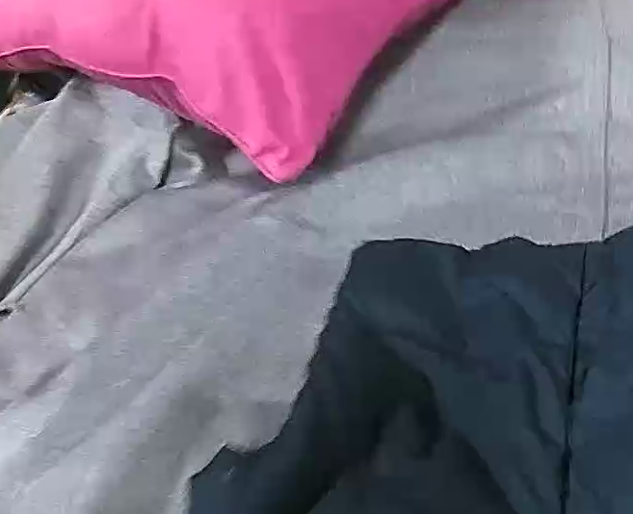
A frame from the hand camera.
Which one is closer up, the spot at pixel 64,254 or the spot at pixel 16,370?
the spot at pixel 16,370
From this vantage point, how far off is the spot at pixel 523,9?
43 cm
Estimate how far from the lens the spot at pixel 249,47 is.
31 cm
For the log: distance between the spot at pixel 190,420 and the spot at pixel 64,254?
22 cm
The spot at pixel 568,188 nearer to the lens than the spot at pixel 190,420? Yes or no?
no
